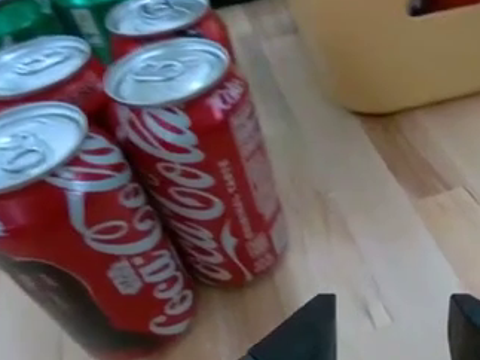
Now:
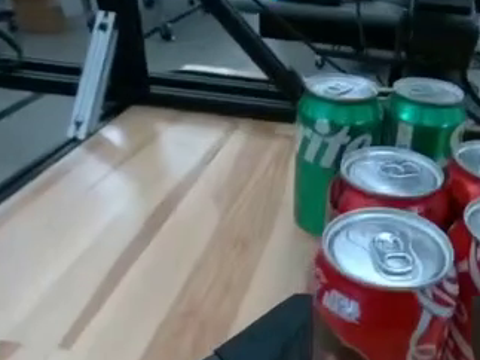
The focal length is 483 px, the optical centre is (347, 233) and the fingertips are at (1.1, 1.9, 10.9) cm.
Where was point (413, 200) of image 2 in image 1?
[56, 86]
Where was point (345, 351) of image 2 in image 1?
[25, 265]
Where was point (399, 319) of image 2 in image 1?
[49, 212]
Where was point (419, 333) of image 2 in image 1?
[80, 216]
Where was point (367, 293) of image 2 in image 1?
out of view
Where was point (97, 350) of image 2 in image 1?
out of view
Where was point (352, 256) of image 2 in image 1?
out of view
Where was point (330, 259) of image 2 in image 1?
out of view
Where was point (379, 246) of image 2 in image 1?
[4, 149]
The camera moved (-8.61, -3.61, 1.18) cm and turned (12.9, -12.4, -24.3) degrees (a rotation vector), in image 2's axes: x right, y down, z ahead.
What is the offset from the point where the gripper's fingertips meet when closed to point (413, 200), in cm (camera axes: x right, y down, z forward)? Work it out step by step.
Match in image 1: (56, 86)
Lens distortion: small
With the camera's turn undone = (56, 86) rotated by (-12.9, 12.4, 24.3) degrees = (245, 133)
Shift in x = 245 - 413 = -168 px
Pixels from centre = 245 - 347 = -102 px
Depth = (focal length * move right - pixels from centre * move ahead) / shift = (483 * (-8.61) - (-102) * 1.18) / (-168) = (-4158.63 - (-120.36)) / (-168) = -4038.27 / (-168) = 24.0 cm
Right of the camera = (x - centre x) * depth / focal length = (413 - 347) * 24.0 / 483 = 3.3 cm
Down from the camera = (y - centre y) * depth / focal length = (200 - 233) * 24.0 / 483 = -1.6 cm
From the fingertips = (right, down, depth) - fingertips = (3.3, -1.6, 24.0) - (1.1, 1.9, 10.9) = (2.2, -3.5, 13.1) cm
Between the fingers? no
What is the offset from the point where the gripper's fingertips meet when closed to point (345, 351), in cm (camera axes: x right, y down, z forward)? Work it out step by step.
Match in image 1: (25, 265)
Lens distortion: small
With the camera's turn undone = (25, 265) rotated by (-12.9, 12.4, 24.3) degrees = (146, 261)
Shift in x = 146 - 345 = -199 px
Pixels from centre = 146 - 347 = -201 px
Depth = (focal length * move right - pixels from centre * move ahead) / shift = (483 * (-8.61) - (-201) * 1.18) / (-199) = (-4158.63 - (-237.18)) / (-199) = -3921.45 / (-199) = 19.7 cm
Right of the camera = (x - centre x) * depth / focal length = (345 - 347) * 19.7 / 483 = -0.1 cm
Down from the camera = (y - centre y) * depth / focal length = (351 - 233) * 19.7 / 483 = 4.8 cm
From the fingertips = (right, down, depth) - fingertips = (-0.1, 4.8, 19.7) - (1.1, 1.9, 10.9) = (-1.2, 2.9, 8.8) cm
Between the fingers? no
